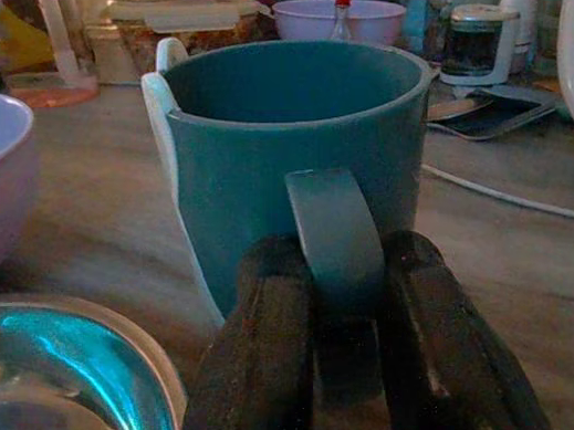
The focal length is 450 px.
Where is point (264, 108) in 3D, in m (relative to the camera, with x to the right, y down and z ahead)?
(-0.008, -0.038, 0.163)

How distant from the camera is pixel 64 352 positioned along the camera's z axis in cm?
14.4

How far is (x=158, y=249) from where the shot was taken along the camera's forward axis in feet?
0.74

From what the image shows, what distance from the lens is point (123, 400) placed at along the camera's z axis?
0.13m

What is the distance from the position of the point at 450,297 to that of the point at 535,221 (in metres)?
0.19

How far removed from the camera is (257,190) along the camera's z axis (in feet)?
0.32

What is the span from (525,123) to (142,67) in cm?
36.2

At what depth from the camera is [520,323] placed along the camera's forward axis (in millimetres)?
166

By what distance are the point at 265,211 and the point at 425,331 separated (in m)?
0.05

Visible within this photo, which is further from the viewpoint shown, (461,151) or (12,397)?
(461,151)

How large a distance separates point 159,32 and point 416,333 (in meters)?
0.47

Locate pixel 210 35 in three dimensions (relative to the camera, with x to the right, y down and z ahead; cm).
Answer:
(-7.8, -18.5, 47.1)

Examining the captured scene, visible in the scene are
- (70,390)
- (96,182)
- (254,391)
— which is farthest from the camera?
(96,182)

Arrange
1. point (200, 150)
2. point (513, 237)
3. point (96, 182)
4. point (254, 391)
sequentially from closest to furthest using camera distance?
point (254, 391) < point (200, 150) < point (513, 237) < point (96, 182)

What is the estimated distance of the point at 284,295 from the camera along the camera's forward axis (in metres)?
0.07

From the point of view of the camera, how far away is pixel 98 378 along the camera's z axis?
0.454ft

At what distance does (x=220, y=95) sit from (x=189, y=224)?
5.5cm

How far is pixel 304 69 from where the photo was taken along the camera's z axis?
0.15 metres

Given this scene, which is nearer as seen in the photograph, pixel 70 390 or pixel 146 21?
pixel 70 390

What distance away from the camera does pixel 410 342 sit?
0.209 feet

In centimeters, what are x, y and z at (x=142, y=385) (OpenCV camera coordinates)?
(-4.1, 4.9, 12.9)

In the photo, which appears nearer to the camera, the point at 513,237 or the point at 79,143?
the point at 513,237

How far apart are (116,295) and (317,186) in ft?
0.46
